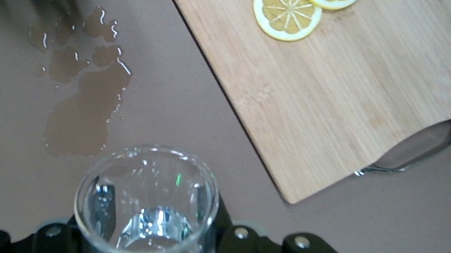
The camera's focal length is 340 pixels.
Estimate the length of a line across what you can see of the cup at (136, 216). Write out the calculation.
Real size ≈ 5.2 cm
Edges: (75, 216), (215, 216)
Size in pixels = 215 − 75 = 140 px
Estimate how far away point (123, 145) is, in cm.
30.6
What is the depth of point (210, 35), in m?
0.294
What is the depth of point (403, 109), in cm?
27.2
